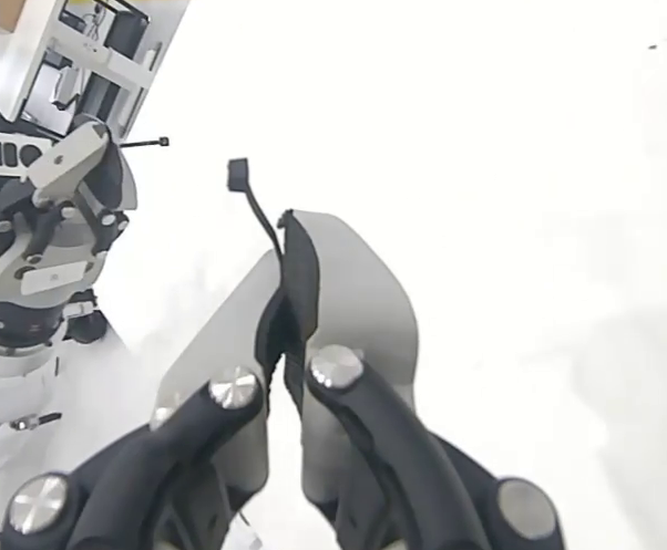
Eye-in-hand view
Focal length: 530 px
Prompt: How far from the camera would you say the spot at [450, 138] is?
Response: The spot at [450, 138] sits about 32.7 centimetres away.

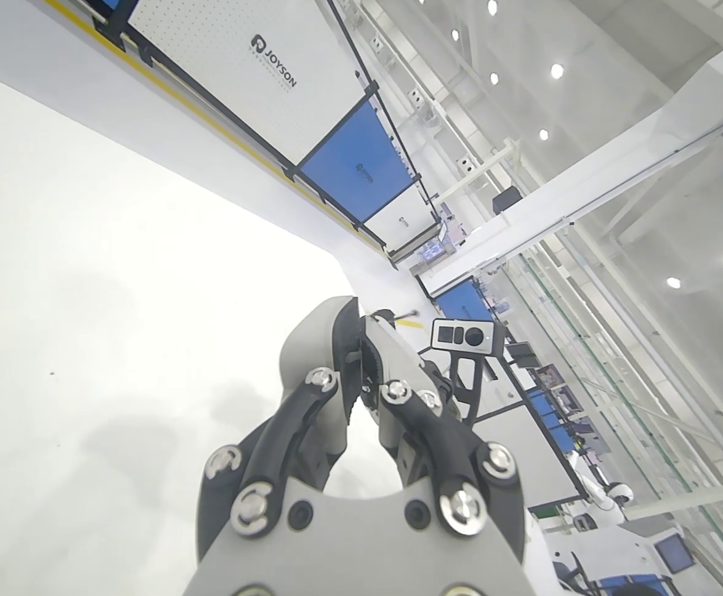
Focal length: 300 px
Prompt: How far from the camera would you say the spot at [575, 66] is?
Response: The spot at [575, 66] sits about 297.0 centimetres away.

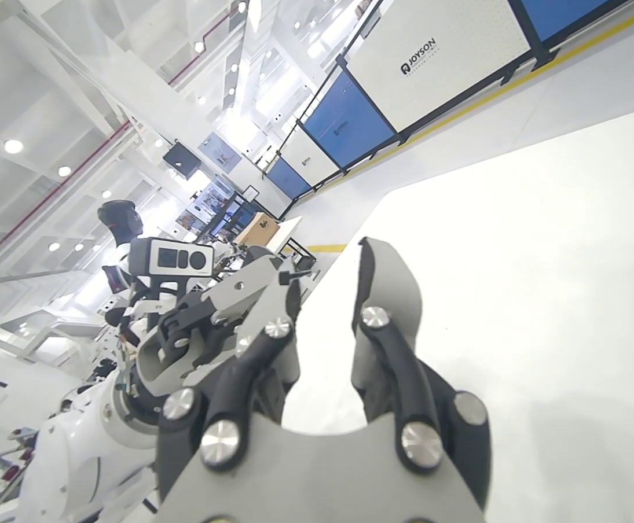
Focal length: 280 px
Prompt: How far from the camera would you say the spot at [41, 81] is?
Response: The spot at [41, 81] sits about 342.1 centimetres away.

